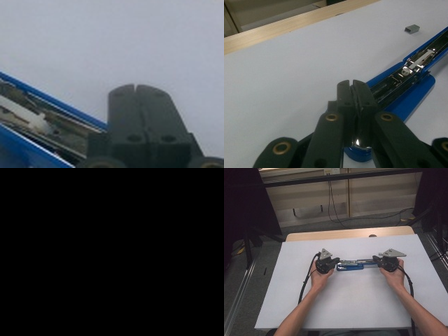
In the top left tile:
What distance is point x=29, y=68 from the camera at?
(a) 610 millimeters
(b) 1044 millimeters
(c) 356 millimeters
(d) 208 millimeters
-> d
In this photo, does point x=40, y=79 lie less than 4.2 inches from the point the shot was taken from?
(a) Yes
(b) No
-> b
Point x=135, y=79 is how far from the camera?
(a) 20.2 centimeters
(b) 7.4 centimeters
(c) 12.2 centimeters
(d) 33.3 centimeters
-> a
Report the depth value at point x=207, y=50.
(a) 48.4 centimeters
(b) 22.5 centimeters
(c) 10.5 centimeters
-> b
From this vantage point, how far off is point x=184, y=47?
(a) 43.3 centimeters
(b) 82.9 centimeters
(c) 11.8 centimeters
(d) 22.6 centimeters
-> d
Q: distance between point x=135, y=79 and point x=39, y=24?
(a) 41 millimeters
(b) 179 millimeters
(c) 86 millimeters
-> c
